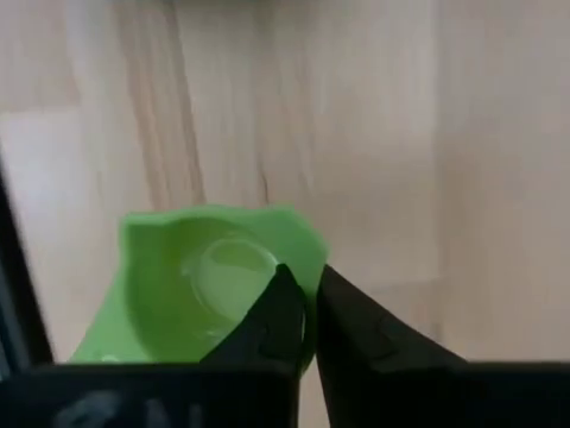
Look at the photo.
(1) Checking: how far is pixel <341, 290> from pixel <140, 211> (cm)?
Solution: about 10.8 cm
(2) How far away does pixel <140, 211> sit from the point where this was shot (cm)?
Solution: about 16.2 cm
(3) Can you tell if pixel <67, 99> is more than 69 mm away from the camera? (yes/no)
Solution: yes
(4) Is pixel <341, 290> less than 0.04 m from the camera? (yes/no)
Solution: no
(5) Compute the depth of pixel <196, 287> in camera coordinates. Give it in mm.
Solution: about 113 mm
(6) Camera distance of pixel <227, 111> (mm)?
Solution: about 149 mm
